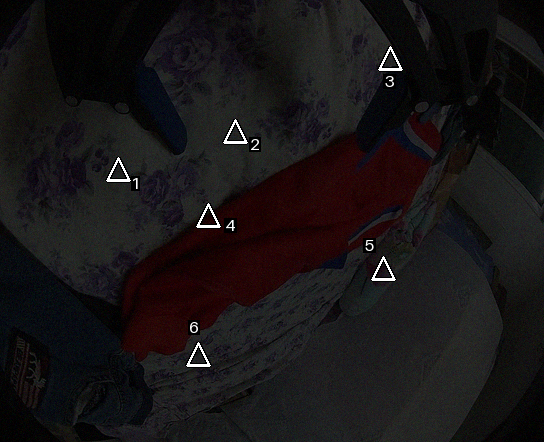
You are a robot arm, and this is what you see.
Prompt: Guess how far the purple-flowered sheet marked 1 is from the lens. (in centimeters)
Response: 8.5 centimeters.

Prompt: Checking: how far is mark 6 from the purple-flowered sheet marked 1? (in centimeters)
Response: 38.2 centimeters.

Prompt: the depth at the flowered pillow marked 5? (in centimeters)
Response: 54.1 centimeters.

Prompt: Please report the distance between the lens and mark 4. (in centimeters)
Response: 14.4 centimeters.

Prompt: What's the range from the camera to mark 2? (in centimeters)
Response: 11.6 centimeters.

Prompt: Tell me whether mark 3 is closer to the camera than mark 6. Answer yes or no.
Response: Yes.

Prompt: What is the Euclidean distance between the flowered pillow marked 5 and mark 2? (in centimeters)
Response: 59.6 centimeters.

